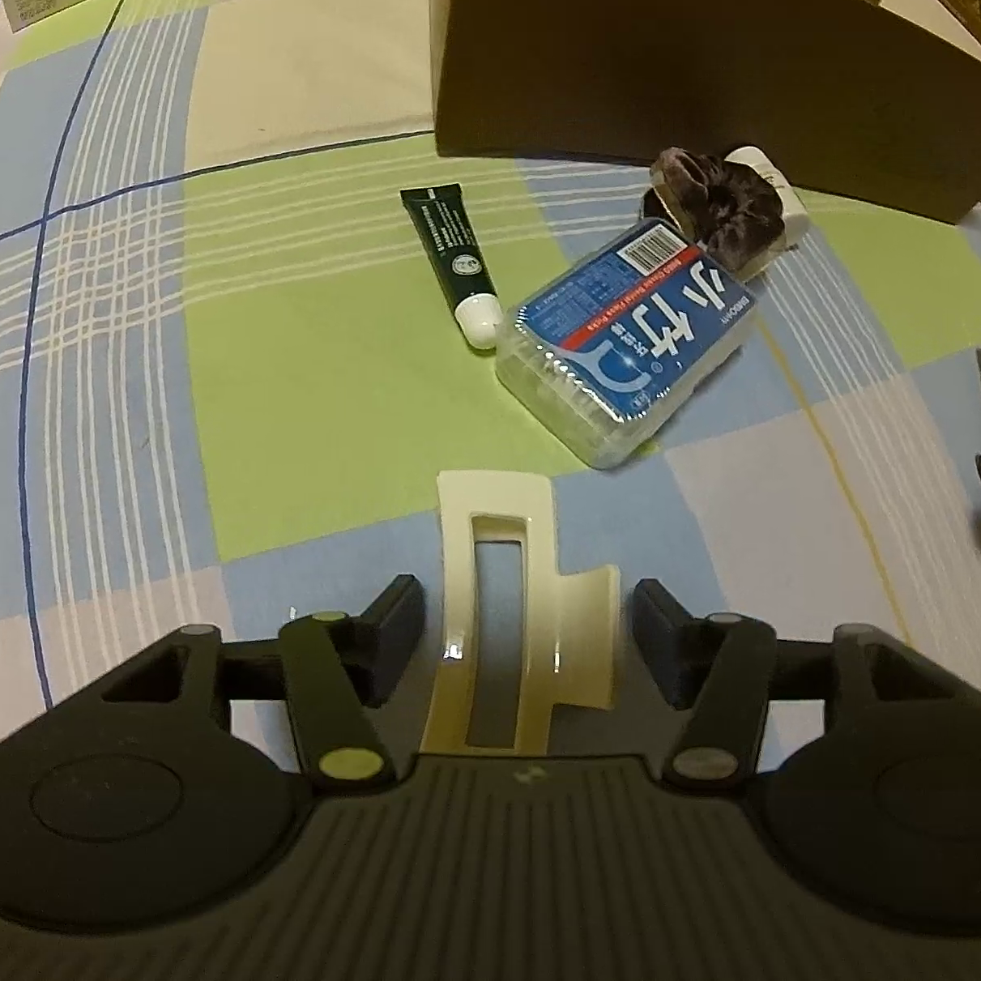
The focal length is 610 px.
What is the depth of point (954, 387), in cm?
24.9
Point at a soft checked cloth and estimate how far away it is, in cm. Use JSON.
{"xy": [281, 350], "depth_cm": 19.2}
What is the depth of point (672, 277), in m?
0.196
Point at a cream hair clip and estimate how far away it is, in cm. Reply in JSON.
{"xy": [516, 617], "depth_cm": 16.5}
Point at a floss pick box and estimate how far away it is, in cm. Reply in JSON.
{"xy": [621, 332], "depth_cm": 18.2}
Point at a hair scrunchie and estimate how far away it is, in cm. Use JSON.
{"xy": [718, 202], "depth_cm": 22.0}
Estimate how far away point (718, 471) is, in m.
0.203
